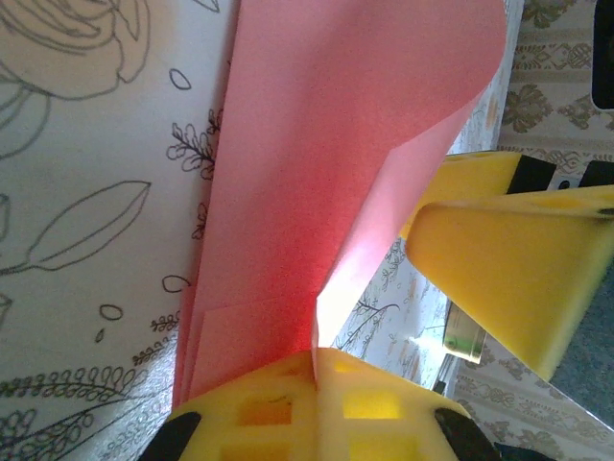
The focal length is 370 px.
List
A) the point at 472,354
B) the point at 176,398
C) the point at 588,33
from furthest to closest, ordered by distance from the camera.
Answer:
the point at 588,33, the point at 472,354, the point at 176,398

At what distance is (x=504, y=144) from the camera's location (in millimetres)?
562

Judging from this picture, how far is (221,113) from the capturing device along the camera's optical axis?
7.4 centimetres

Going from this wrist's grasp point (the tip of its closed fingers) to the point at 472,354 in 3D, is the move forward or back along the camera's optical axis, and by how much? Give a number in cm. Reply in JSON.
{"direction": "forward", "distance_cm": 33.9}

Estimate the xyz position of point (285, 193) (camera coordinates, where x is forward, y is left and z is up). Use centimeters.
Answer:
(8.6, 0.6, 0.9)

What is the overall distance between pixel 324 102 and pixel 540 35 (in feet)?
1.899

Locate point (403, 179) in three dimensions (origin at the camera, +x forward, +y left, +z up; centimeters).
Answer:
(9.6, -2.4, 1.3)

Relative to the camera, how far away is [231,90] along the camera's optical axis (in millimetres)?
73

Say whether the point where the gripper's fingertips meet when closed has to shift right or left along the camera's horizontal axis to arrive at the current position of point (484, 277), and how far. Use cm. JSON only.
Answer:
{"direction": "right", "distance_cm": 3.6}

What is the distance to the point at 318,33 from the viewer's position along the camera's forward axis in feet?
0.279

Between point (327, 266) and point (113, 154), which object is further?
point (327, 266)

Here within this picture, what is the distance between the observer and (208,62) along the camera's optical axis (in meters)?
0.068

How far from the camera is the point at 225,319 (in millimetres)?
80

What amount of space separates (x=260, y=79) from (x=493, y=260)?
62 mm

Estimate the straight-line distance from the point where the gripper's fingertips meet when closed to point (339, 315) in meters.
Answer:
0.017

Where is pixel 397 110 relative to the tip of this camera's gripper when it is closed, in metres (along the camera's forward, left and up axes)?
(0.004, -0.021, 0.066)

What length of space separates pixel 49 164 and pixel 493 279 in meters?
0.082

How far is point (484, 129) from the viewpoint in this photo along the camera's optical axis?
0.391m

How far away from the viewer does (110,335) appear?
0.062 m

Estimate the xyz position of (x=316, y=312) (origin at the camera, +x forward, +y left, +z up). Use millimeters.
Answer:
(92, -1, -20)

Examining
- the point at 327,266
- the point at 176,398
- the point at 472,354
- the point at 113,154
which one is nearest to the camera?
the point at 113,154

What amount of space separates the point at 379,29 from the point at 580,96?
553mm

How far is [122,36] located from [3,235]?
3.2 centimetres

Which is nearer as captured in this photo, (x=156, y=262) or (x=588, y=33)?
(x=156, y=262)

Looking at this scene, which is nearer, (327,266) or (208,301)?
(208,301)

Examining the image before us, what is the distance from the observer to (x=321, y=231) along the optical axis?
0.096m

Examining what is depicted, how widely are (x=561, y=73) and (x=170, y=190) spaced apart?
2.012 feet
